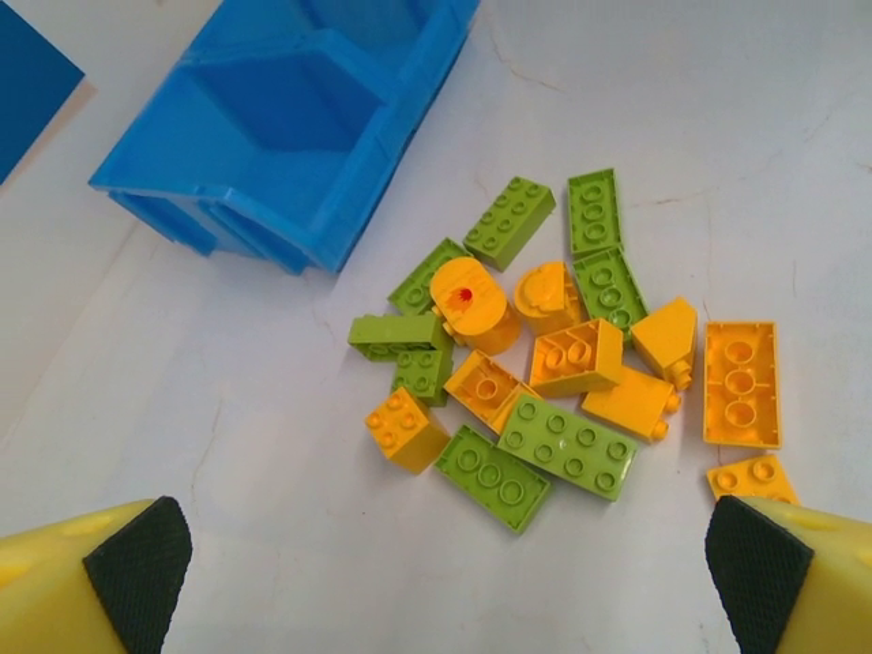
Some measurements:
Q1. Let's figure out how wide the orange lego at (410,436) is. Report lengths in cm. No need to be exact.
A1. 5 centimetres

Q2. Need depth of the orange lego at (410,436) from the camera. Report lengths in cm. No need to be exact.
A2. 30 centimetres

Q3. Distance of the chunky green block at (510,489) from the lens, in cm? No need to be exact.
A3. 29 centimetres

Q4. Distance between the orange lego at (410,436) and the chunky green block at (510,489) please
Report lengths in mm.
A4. 61 millimetres

